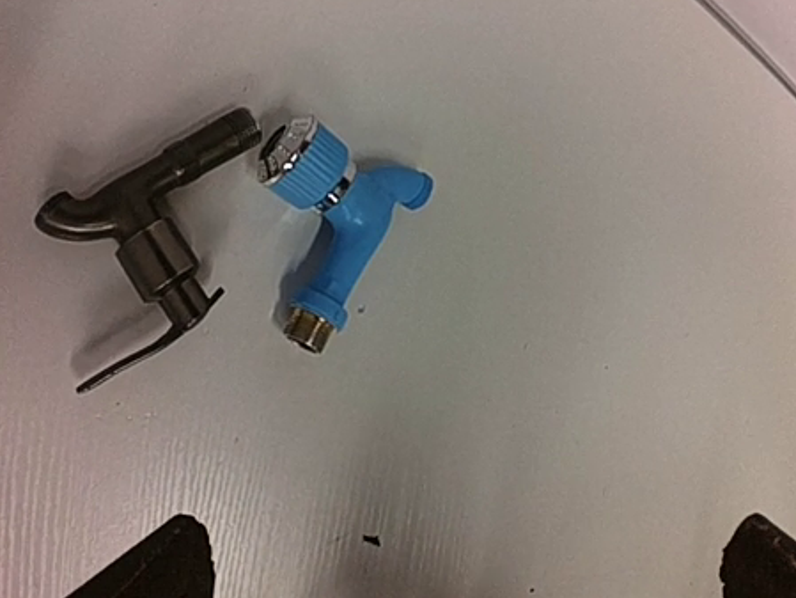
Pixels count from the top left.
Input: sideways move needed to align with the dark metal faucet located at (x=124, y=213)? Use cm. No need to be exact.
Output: 14 cm left, roughly.
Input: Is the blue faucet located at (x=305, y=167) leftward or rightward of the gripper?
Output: Going by the photo, left.
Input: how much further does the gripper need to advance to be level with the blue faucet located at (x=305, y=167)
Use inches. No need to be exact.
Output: Around 7 in forward.
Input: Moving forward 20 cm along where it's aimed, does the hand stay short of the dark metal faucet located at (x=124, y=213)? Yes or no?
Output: No.
